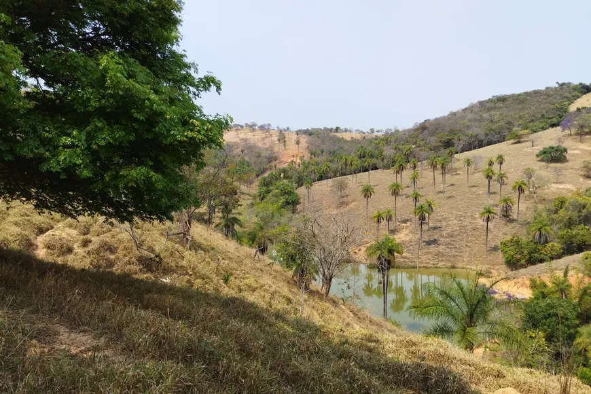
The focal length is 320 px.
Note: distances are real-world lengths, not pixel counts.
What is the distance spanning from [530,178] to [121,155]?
75155mm

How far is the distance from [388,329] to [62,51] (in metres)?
17.6

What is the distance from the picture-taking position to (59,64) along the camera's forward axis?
5.03m

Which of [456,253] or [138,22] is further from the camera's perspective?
[456,253]

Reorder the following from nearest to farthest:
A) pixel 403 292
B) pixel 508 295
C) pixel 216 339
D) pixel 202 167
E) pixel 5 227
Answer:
pixel 216 339
pixel 202 167
pixel 5 227
pixel 508 295
pixel 403 292

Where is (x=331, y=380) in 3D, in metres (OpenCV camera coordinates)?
(0.47, 2.41, 4.21)

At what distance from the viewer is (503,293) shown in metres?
30.3

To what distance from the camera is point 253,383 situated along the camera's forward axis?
3.64 meters

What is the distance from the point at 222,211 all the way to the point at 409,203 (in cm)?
3993

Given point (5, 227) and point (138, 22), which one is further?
point (5, 227)

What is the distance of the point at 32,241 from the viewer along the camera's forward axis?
1114cm

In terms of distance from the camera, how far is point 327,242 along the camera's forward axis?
2244cm

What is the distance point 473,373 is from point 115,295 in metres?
6.94

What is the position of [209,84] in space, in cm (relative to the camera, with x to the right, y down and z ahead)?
(-191, -250, 709)

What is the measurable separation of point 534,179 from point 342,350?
73602 millimetres

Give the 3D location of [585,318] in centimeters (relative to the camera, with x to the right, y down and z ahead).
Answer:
(1979, 833, 2181)

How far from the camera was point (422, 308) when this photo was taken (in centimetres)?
1505

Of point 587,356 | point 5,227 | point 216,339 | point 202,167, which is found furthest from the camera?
point 587,356

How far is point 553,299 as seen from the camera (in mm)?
20734

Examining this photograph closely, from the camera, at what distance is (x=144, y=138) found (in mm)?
5527

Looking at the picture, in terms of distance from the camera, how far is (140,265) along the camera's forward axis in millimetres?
11992

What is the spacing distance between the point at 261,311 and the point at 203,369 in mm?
5071

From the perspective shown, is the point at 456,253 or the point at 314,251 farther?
the point at 456,253
